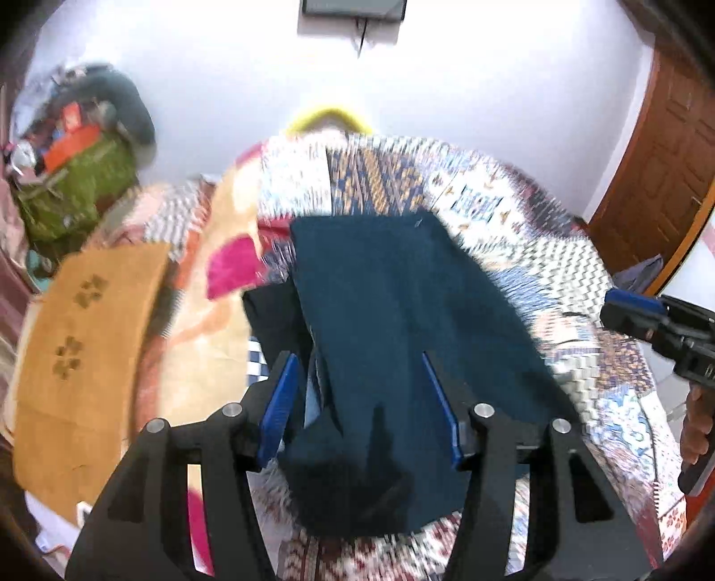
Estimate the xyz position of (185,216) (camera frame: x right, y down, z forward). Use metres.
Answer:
(-0.403, -0.167, 0.531)

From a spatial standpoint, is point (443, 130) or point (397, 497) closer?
point (397, 497)

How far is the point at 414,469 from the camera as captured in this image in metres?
0.16

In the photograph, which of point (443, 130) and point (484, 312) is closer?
point (484, 312)

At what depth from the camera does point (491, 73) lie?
3.012 feet

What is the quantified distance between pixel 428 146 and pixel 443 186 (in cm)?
12.8

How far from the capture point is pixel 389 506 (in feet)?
0.49

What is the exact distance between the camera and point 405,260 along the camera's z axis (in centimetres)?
27.5

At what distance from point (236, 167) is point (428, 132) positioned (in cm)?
105.4

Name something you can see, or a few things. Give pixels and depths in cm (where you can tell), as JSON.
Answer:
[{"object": "dark teal pants", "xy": [401, 321], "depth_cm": 23.4}, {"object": "brown door", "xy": [662, 148]}, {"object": "patchwork bedspread", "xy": [514, 224], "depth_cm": 45.7}, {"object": "wooden board", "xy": [84, 338]}]

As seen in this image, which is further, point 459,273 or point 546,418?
point 459,273

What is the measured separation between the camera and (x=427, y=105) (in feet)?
3.49

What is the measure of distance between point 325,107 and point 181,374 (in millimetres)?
1181

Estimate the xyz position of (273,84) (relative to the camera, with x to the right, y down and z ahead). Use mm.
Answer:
(-363, -862, 886)

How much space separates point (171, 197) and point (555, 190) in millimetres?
2198

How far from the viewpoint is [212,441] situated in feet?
0.19

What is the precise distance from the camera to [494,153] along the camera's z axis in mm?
1290

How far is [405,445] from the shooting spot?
6.81 inches
